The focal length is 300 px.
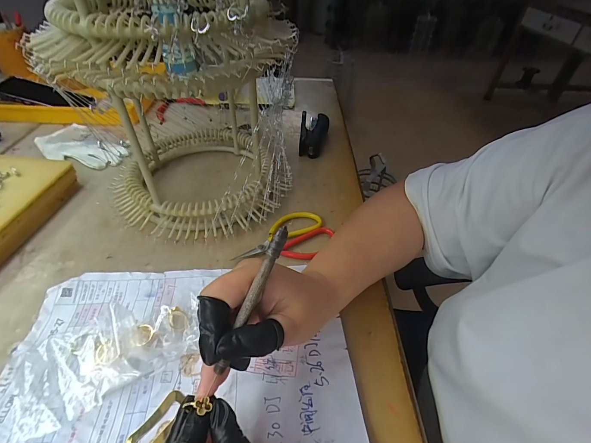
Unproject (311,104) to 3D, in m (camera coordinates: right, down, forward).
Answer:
(0.038, -0.271, 0.705)

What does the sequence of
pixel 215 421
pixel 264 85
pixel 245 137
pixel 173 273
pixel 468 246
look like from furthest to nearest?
pixel 245 137, pixel 264 85, pixel 173 273, pixel 468 246, pixel 215 421

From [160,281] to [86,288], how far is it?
72mm

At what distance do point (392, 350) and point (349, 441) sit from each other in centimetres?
9.0

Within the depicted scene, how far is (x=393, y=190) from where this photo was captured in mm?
363

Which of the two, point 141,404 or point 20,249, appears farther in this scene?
point 20,249

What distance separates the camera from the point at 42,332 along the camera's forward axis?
289 millimetres

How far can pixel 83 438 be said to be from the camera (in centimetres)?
22.8

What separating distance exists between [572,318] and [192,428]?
0.810ft

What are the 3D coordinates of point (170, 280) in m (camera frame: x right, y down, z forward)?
(-0.137, 0.065, 0.333)

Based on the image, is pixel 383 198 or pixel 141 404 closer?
pixel 141 404

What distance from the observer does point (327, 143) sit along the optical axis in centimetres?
56.2

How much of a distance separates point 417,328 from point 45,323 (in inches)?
20.69

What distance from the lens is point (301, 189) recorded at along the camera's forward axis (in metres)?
0.458

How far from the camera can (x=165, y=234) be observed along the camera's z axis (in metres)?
0.392

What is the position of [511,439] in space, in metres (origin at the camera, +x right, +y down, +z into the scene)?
(0.143, 0.145, 0.202)

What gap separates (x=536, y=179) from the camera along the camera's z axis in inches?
9.28

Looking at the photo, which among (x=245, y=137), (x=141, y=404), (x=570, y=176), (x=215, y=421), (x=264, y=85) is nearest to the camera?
(x=215, y=421)

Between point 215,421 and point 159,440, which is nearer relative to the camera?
point 215,421

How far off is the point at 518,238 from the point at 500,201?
1.40 inches

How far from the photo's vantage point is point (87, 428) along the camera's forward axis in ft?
0.765

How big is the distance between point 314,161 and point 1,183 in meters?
0.428

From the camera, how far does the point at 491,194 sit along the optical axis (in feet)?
0.896
